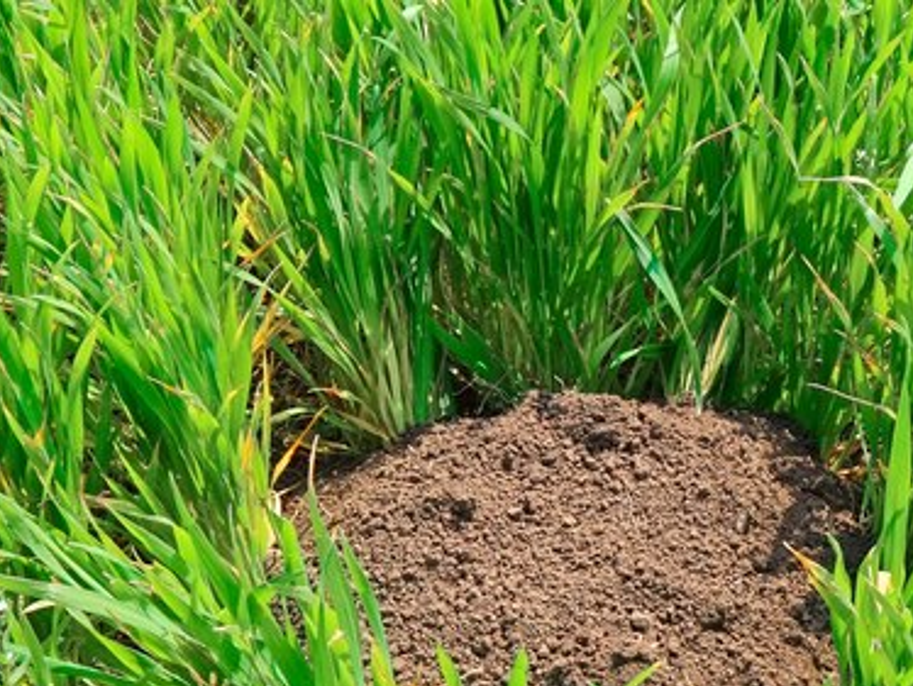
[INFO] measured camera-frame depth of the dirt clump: 6.0 feet.
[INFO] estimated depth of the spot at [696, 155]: 6.4 feet.
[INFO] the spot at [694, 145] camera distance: 6.3 feet.
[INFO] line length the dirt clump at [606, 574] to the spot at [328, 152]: 1.2 feet.
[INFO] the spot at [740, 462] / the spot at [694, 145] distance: 0.7 feet.
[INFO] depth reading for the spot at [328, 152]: 6.3 feet.
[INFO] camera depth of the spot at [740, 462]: 6.2 feet.
